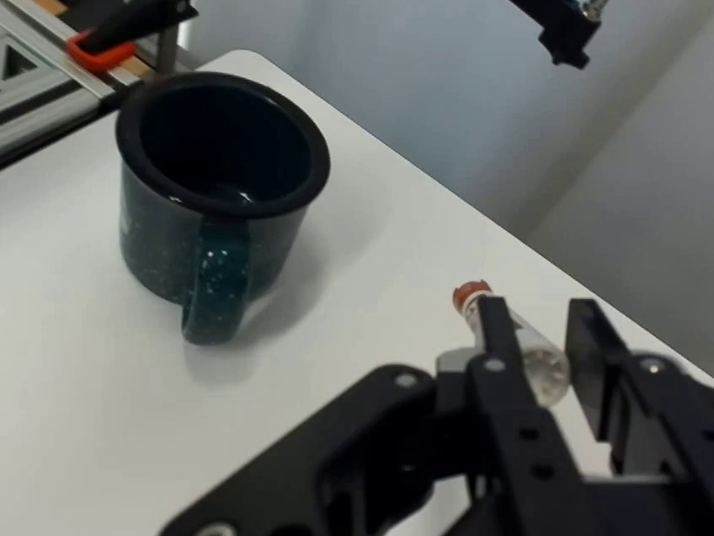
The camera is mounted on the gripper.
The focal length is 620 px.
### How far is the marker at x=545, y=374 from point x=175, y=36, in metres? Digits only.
0.435

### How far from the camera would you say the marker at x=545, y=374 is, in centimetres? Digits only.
16.8

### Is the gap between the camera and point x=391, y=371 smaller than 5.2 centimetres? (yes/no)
no

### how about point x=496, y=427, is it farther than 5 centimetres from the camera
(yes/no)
yes

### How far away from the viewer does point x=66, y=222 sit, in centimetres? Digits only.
36.9

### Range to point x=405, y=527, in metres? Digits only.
0.327

